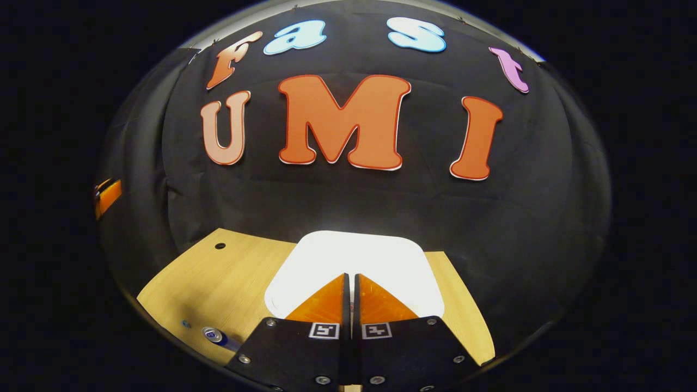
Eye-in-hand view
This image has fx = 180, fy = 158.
Determine whether the wooden desktop at (217,283) is positioned at a distance of less than 68 cm from the camera.
A: No
B: Yes
-> B: Yes
Is the spot at pixel (450,173) in excess of 90 cm from the lens?
A: No
B: Yes
-> A: No
What is the distance between the camera and the spot at pixel (335,223)?
A: 33.2 cm
B: 55.7 cm
-> B: 55.7 cm
